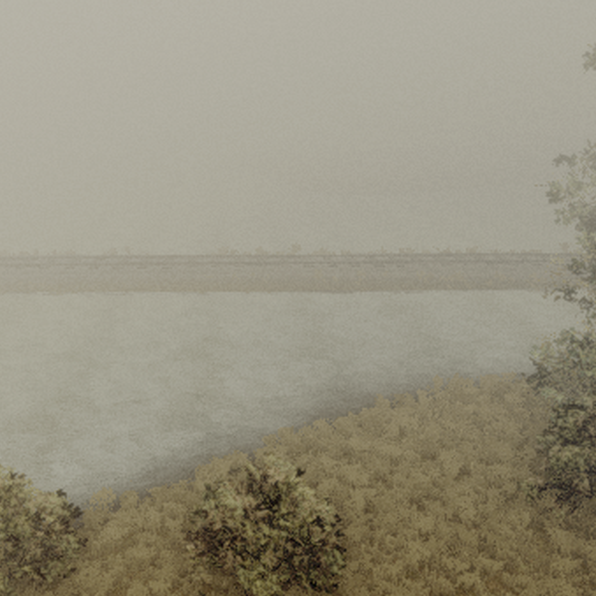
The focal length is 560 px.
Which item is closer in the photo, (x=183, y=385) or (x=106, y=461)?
(x=106, y=461)

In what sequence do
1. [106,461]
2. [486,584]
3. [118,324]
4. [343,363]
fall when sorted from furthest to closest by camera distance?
[118,324]
[343,363]
[106,461]
[486,584]

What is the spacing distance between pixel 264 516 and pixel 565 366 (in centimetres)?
1138

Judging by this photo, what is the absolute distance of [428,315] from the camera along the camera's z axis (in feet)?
96.6

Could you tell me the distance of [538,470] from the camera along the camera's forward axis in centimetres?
1725

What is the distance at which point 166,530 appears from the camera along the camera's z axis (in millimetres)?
14141

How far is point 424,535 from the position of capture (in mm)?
14508

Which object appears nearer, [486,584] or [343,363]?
[486,584]

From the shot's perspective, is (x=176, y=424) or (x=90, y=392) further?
(x=90, y=392)

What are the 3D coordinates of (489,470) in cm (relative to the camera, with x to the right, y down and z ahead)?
(547, 493, 1700)

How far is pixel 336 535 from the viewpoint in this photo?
1122 centimetres

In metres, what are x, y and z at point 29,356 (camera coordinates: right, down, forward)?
(-11.54, 2.45, 23.39)

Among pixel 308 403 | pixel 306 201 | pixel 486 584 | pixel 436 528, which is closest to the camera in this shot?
pixel 486 584

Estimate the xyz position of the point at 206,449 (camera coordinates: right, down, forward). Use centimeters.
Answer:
(-289, 466, 1754)

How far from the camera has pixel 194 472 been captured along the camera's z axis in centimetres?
1640

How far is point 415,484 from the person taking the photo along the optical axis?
51.0ft
